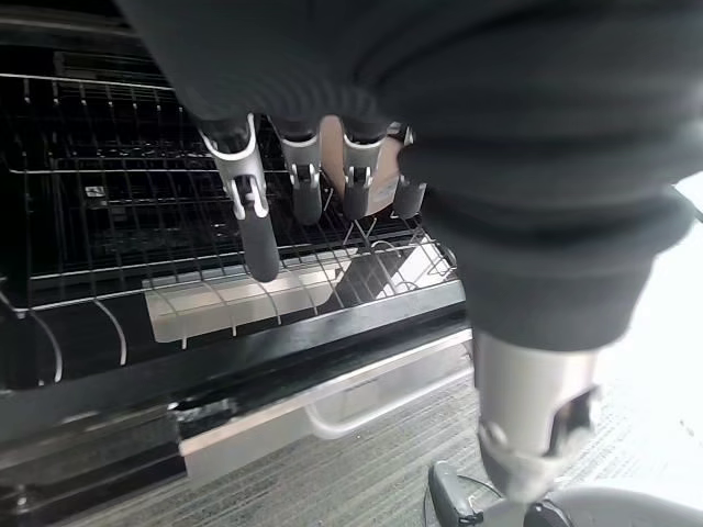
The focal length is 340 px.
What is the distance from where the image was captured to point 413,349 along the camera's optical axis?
234 millimetres

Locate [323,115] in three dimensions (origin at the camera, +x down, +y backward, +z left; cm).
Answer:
(-3.9, -7.8, 0.7)

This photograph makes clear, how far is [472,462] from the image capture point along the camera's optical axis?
79.7 centimetres

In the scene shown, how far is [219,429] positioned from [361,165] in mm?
144

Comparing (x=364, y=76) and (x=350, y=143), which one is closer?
(x=364, y=76)

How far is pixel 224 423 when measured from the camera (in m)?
0.17

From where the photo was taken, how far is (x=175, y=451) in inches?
6.58

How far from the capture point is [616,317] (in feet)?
0.21

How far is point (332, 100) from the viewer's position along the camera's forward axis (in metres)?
0.07

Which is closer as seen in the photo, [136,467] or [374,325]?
[136,467]

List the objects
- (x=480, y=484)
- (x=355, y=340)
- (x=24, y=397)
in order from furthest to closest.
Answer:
1. (x=480, y=484)
2. (x=355, y=340)
3. (x=24, y=397)

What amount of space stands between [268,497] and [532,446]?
68.4 centimetres

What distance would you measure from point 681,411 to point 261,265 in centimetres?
160.3

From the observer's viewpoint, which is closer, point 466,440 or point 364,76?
point 364,76

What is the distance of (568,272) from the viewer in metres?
0.06

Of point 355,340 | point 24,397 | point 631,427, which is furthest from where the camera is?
point 631,427

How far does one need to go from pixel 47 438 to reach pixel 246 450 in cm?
9.3

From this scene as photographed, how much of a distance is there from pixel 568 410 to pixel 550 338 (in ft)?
0.06

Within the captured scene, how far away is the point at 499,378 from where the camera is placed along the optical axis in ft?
0.25

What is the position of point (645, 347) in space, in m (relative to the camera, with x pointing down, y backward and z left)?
(0.245, -1.306, -1.119)

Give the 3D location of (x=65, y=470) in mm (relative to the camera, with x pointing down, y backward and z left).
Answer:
(81, -147, 126)

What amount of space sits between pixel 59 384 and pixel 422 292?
19.3 centimetres

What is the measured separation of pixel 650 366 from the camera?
1.25 metres
